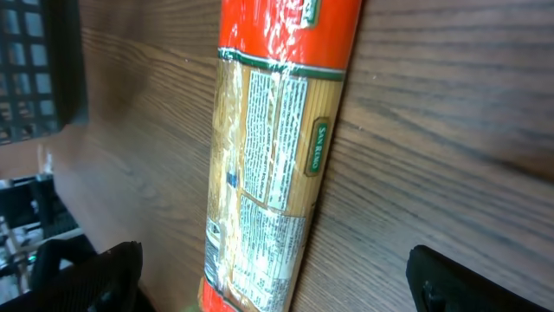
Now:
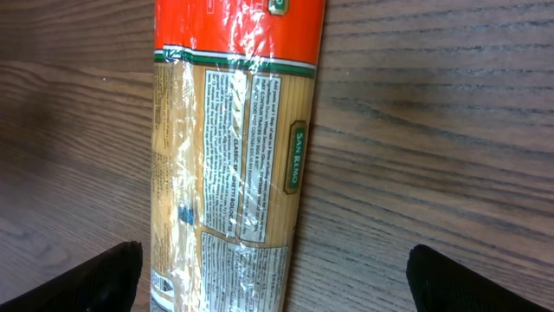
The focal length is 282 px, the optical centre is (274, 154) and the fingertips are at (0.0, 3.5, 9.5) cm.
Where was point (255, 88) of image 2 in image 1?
[286, 88]
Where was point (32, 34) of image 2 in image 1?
[140, 19]
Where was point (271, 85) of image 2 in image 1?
[299, 86]
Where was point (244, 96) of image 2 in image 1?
[277, 94]
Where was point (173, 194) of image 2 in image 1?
[223, 162]
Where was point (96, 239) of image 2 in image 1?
[175, 184]
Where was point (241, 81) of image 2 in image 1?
[275, 81]
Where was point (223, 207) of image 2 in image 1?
[256, 178]
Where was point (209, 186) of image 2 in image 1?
[247, 161]
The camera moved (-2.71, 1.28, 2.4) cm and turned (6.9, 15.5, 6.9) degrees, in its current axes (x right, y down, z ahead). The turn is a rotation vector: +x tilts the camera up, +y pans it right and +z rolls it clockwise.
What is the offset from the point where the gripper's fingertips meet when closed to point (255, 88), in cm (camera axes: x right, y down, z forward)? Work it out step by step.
Match in image 1: (286, 88)
Lens distortion: small
Corrected for the turn = (286, 88) rotated by (-6.9, -15.5, -6.9) degrees = (203, 125)
Shift in x = 203 - 255 = -52 px
Pixels from centre = 203 - 274 = -71 px
Depth = (focal length * move right - pixels from centre * move ahead) / shift = (282 * (-2.71) - (-71) * 2.4) / (-52) = (-764.22 - (-170.4)) / (-52) = -593.82 / (-52) = 11.4 cm
Right of the camera = (x - centre x) * depth / focal length = (255 - 274) * 11.4 / 282 = -0.8 cm
Down from the camera = (y - centre y) * depth / focal length = (88 - 154) * 11.4 / 282 = -2.7 cm
Offset = (right, down, depth) - fingertips = (-0.8, -2.7, 11.4) - (0.0, 3.5, 9.5) = (-0.8, -6.2, 1.9) cm
Between the fingers? no
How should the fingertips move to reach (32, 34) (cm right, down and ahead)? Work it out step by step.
Match in image 1: (140, 19)
Lens distortion: small
Corrected for the turn = (140, 19) rotated by (-6.9, -15.5, -6.9) degrees = (24, 61)
Shift in y = 61 - 34 = 27 px
Pixels from centre = 61 - 154 = -93 px
Depth = (focal length * move down - pixels from centre * move ahead) / shift = (282 * 1.28 - (-93) * 2.4) / 27 = (360.96 - (-223.2)) / 27 = 584.16 / 27 = 21.6 cm
Right of the camera: about -18.8 cm
Down from the camera: about -9.4 cm
Offset = (right, down, depth) - fingertips = (-18.8, -9.4, 21.6) - (0.0, 3.5, 9.5) = (-18.8, -12.9, 12.1) cm
Between the fingers? no
